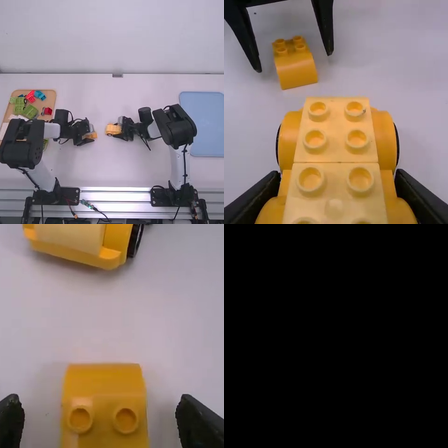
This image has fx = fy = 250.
[INFO] camera depth of the curved orange-yellow block at column 105, row 384: 9 centimetres.
[INFO] offset from gripper axis to the curved orange-yellow block at column 105, row 384: 0 centimetres right and 1 centimetre up.
